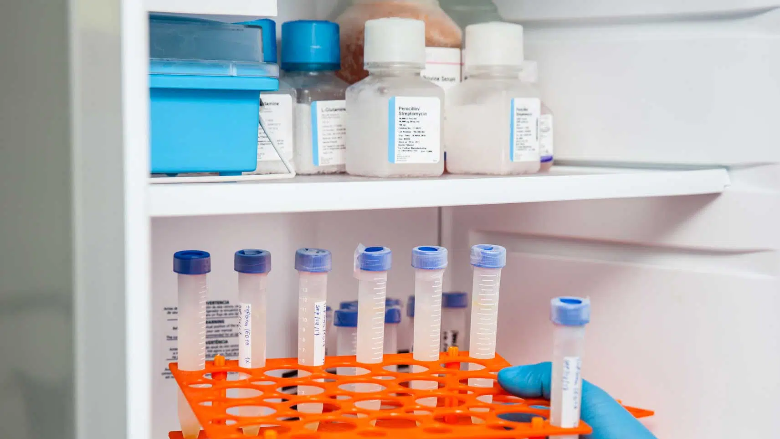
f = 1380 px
est. length of the clear plastic bottle at [394, 107] ... 11.0 centimetres
the clear plastic bottle at [394, 107] est. width ... 6.6 centimetres
the white bottle cap at [393, 41] width estimate ... 4.1 centimetres
